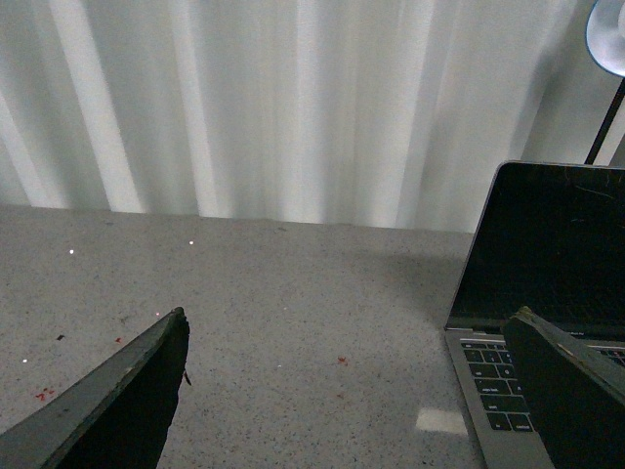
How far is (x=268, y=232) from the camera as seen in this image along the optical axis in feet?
2.019

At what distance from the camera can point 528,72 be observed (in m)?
0.506

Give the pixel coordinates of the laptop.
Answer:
(547, 283)

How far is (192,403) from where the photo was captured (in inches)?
13.85

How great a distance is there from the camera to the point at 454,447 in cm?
32.8

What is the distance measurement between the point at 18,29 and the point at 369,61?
0.474m

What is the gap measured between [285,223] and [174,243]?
0.580ft

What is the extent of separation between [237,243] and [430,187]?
325 millimetres

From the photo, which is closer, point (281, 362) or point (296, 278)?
point (281, 362)

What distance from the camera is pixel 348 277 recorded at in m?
0.521

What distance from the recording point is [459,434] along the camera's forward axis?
33.7 cm

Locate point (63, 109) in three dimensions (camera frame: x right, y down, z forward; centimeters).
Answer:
(-37.6, -19.7, 58.4)

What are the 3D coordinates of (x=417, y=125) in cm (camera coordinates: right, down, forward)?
(14.8, -16.2, 54.8)

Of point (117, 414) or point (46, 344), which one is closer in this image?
point (117, 414)

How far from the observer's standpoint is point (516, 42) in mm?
495

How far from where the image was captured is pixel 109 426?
66 mm

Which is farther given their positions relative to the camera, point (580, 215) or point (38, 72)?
point (38, 72)

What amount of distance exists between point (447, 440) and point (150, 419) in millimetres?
323
